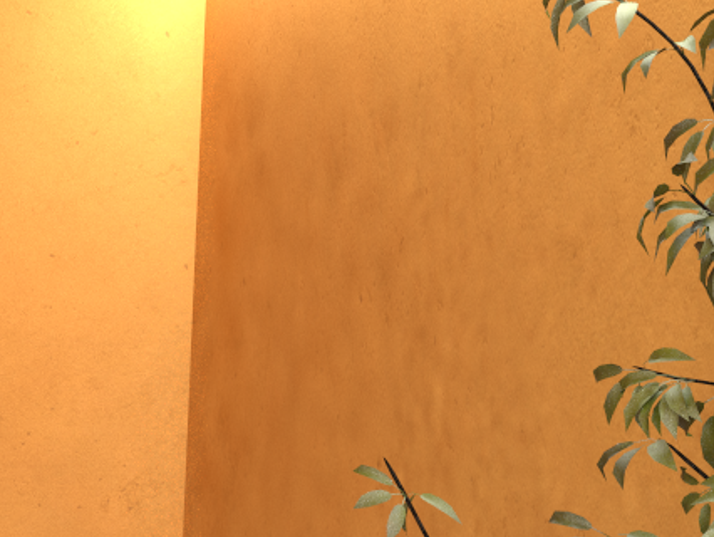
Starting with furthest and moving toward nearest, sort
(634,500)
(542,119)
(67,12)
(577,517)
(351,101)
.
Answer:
1. (67,12)
2. (351,101)
3. (542,119)
4. (634,500)
5. (577,517)

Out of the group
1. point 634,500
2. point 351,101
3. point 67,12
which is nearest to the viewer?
point 634,500

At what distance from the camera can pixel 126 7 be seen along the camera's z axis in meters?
4.77

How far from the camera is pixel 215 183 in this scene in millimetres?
4723

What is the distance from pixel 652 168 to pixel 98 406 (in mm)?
2662

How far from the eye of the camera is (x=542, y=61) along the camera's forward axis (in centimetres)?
292

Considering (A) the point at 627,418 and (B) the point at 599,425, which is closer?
(A) the point at 627,418

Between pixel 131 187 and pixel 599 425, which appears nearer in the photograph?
pixel 599 425

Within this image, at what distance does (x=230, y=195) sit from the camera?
15.0 feet

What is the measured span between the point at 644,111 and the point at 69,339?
261 centimetres

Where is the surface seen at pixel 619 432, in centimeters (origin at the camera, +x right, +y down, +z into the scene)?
(47, 29, 261)

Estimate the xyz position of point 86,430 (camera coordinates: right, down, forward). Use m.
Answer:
(-0.86, 0.52, 4.77)

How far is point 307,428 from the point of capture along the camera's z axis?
395 centimetres

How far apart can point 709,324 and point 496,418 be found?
724 mm

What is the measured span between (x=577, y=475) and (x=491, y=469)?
33cm

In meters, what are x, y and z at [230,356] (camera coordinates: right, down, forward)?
(-0.38, 0.27, 4.54)

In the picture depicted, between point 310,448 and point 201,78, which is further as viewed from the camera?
point 201,78

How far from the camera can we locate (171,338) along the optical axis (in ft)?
16.0

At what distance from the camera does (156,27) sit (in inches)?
189

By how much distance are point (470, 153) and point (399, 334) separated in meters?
0.50

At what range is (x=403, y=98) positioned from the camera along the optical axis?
3.49m

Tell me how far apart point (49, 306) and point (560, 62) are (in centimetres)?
234

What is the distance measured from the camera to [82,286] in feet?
15.6
